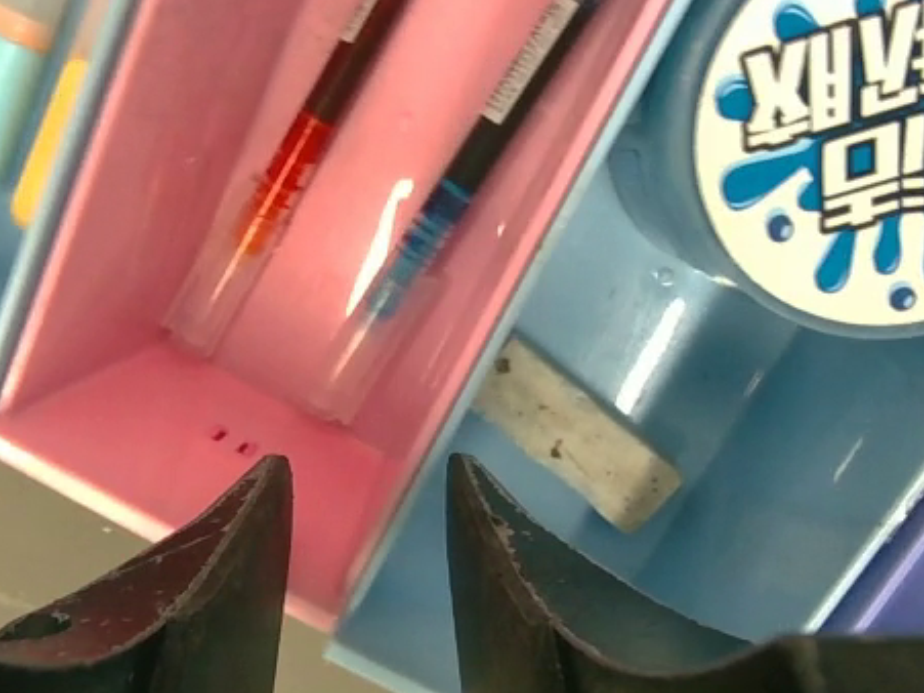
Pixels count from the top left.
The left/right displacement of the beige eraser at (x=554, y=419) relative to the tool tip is 4.7 cm to the right.
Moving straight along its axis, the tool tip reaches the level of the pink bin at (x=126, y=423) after 2.2 cm.
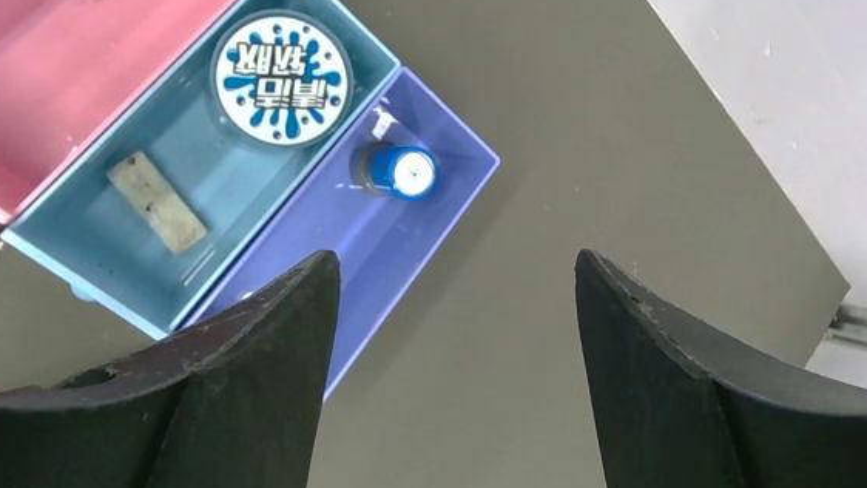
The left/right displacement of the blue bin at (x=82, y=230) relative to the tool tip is 19.1 cm to the left.
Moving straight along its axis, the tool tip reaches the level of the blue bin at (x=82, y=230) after 9.4 cm.
